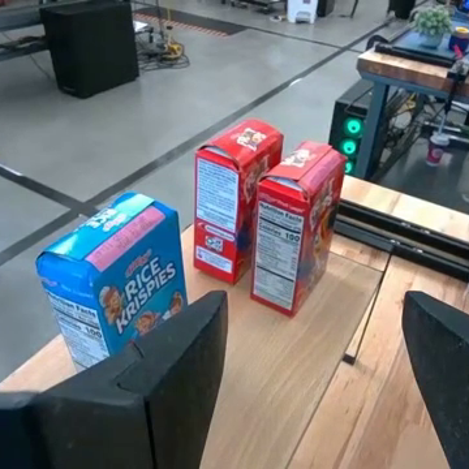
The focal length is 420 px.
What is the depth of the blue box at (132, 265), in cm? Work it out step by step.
Actual size ≈ 8.4 cm
Edge pixels: (55, 318), (179, 234)
Size in pixels = sqrt((179 - 55)^2 + (318 - 234)^2) = 150 px
Distance from the camera = focal length * actual size / size in pixels = 420 * 8.4 / 150 = 23.5 cm
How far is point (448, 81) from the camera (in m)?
1.466
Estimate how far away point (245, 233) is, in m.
0.350
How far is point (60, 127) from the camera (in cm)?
274.2
